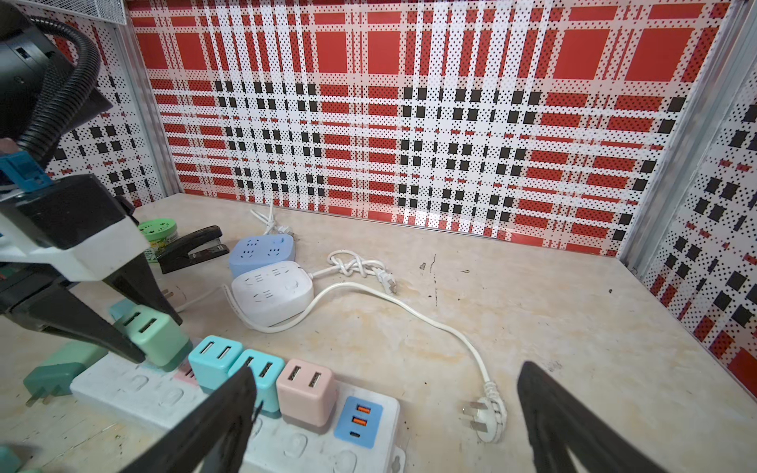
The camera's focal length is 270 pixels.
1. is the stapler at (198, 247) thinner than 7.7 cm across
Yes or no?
yes
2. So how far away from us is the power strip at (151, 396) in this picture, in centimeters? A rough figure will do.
about 24 cm
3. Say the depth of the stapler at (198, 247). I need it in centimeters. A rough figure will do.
about 46 cm
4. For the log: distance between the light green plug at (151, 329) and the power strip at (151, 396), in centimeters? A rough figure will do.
about 8 cm
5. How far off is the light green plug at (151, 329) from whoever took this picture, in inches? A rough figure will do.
about 8 in
